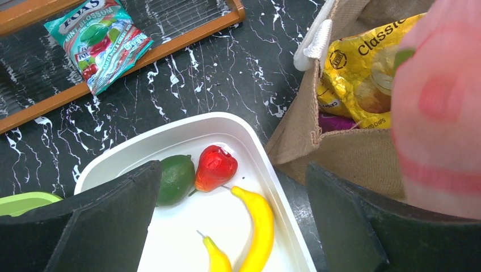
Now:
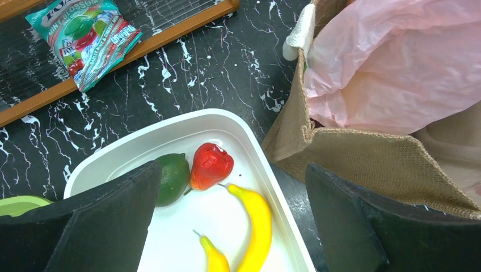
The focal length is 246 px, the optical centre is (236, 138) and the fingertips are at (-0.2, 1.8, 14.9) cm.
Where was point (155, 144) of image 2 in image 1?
[162, 146]
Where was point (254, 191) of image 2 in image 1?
[257, 194]
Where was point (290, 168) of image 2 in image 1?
[292, 171]
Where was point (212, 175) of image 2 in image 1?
[217, 176]
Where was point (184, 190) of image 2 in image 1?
[188, 191]
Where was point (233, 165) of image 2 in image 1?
[237, 167]
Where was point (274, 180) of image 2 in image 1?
[277, 183]
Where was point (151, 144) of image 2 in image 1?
[158, 145]
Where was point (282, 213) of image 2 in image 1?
[284, 215]
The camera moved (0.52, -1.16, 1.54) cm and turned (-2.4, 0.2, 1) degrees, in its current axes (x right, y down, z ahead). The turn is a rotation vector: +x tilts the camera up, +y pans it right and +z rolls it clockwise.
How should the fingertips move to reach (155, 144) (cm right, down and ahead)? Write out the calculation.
In image 1: (162, 146)
Lens distortion: small
Without the rotation = (162, 146) rotated by (2.4, -0.2, -1) degrees = (161, 137)
Parallax in y = 137 - 144 = -7 px, too small to triangulate
Estimated depth ≈ 38.0 cm
Right of the camera = (x - centre x) · depth / focal length = (155 - 236) · 38.0 / 246 = -12.5 cm
Down from the camera = (y - centre y) · depth / focal length = (144 - 138) · 38.0 / 246 = 0.9 cm
Offset = (right, down, depth) - fingertips = (-12.5, 0.9, 38.0) - (-0.2, 1.8, 14.9) = (-12.3, -0.9, 23.1) cm
Between the fingers? no
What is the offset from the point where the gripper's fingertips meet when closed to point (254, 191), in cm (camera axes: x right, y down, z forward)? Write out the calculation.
In image 1: (257, 194)
Lens distortion: small
Without the rotation = (257, 194) rotated by (2.4, -0.2, -1) degrees = (257, 183)
Parallax in y = 183 - 191 = -8 px, too small to triangulate
Estimated depth ≈ 38.5 cm
Right of the camera = (x - centre x) · depth / focal length = (254 - 236) · 38.5 / 246 = 2.8 cm
Down from the camera = (y - centre y) · depth / focal length = (191 - 138) · 38.5 / 246 = 8.3 cm
Offset = (right, down, depth) - fingertips = (2.8, 8.3, 38.5) - (-0.2, 1.8, 14.9) = (3.0, 6.5, 23.6) cm
Between the fingers? no
